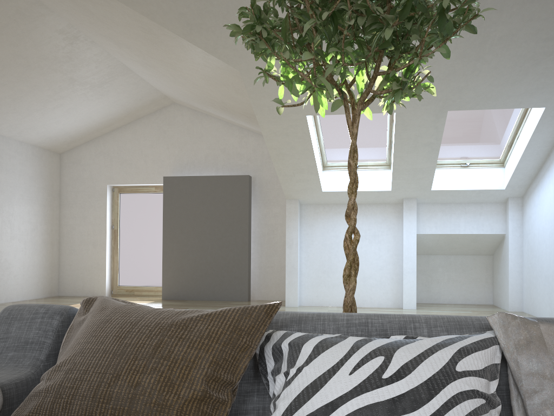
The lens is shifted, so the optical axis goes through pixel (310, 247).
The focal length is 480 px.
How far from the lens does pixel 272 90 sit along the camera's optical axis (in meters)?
5.33

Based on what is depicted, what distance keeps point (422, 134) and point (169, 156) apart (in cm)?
515

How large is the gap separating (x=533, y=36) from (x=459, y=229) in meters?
3.48

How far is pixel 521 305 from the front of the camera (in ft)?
23.6

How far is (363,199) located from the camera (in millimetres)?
7571

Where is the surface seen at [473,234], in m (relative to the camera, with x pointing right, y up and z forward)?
(2.54, 0.21, 7.47)

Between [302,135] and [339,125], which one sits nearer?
[302,135]

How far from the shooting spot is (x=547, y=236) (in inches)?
245

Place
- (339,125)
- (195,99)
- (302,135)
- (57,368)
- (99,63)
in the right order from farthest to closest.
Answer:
(195,99) → (99,63) → (339,125) → (302,135) → (57,368)

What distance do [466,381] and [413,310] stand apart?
6.57 m

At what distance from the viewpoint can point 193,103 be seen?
8.28 meters

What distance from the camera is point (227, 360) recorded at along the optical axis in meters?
1.01

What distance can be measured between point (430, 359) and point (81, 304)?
89 centimetres

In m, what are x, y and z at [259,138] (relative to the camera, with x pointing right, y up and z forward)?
(-0.92, 2.00, 8.83)

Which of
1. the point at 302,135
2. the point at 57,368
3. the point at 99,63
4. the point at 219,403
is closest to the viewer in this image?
the point at 219,403

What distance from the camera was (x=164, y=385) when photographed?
0.95 meters

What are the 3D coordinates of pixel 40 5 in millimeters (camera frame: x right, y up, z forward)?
(-3089, 2780, 5506)

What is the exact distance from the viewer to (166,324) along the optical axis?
105 centimetres

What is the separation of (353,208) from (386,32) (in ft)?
1.81

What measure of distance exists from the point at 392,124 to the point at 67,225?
6631 millimetres

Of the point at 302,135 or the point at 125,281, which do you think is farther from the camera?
the point at 125,281

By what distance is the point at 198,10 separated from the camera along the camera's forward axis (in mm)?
4389

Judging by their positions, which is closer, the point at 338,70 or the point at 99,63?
the point at 338,70
